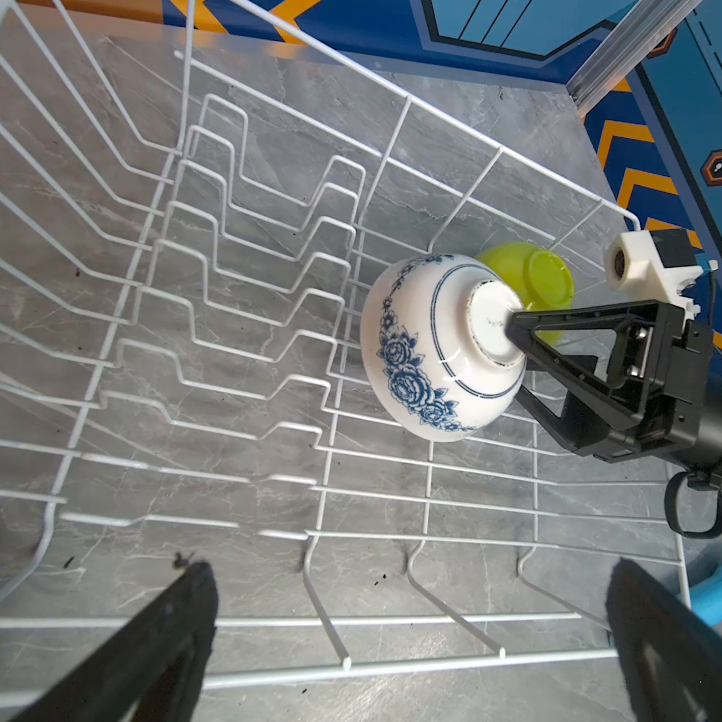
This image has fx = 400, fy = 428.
Operator: What is the depth gap between the gripper fingertips and the lime-green plastic-looking bowl near (539,275), along the approach direction only?
Robot: ~27.7cm.
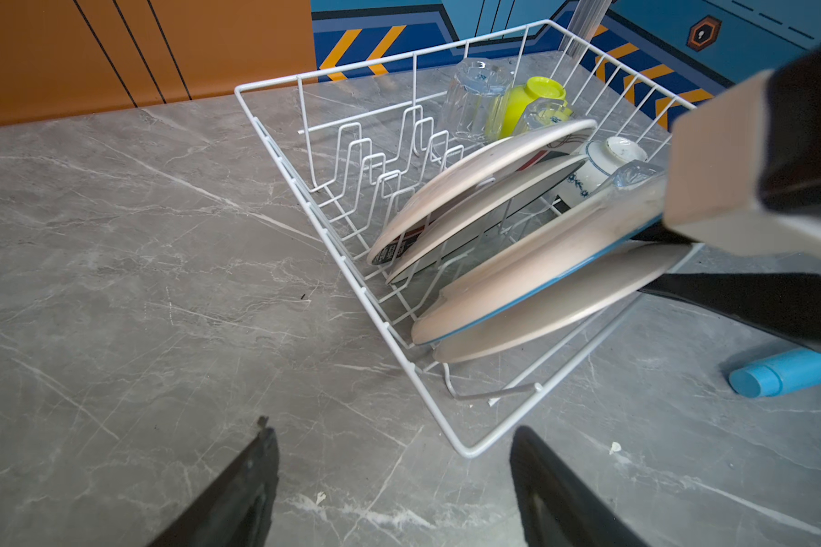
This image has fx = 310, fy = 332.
Operator: What is the depth gap between the gripper fingertips and the blue-rimmed plate near (539,261), along the approach direction only?
Robot: ~7.2cm.
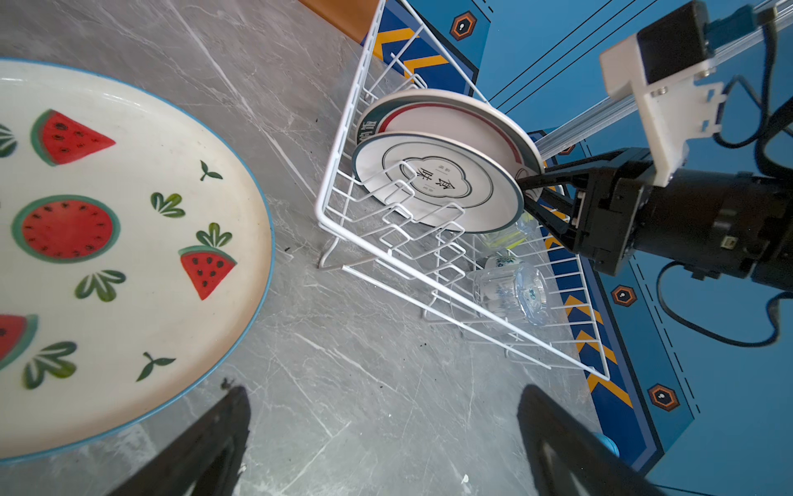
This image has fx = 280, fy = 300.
Operator: What is the depth gap between the gripper fingertips and the watermelon plate near (128,240), along the approach direction only?
Robot: ~9.9cm.
